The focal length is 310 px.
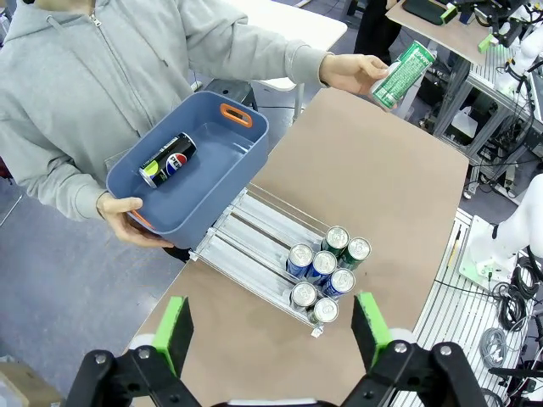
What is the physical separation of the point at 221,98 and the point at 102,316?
1534 mm

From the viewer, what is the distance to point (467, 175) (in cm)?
187.3

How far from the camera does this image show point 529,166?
1981 millimetres

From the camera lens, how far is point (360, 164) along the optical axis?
90.1 centimetres

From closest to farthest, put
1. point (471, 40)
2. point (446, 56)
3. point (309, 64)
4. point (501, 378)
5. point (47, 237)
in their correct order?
point (309, 64)
point (501, 378)
point (471, 40)
point (47, 237)
point (446, 56)

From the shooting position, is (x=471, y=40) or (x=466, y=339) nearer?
(x=466, y=339)

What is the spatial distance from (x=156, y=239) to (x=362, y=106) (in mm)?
826

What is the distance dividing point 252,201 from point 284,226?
11.4 cm

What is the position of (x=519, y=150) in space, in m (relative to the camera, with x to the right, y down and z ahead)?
(1.554, -0.345, 1.447)

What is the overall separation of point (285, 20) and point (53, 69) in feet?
3.79

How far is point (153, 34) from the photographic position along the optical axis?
0.51 metres

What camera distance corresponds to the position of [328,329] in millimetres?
699

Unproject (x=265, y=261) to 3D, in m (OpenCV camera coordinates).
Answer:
(-0.017, 0.142, 0.765)

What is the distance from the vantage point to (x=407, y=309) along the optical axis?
71.6 cm

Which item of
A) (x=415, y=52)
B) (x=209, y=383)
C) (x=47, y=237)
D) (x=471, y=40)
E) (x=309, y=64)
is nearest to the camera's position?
(x=415, y=52)

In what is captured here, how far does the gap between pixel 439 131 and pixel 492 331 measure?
142.8 centimetres

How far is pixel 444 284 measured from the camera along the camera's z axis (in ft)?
2.86

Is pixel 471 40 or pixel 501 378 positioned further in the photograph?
pixel 471 40

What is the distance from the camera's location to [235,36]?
0.59 meters

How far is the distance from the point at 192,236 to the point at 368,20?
6.840 feet

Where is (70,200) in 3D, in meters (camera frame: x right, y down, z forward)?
(-0.382, -0.009, 0.491)

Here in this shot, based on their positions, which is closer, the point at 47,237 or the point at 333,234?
the point at 333,234

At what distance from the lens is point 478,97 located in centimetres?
183.7
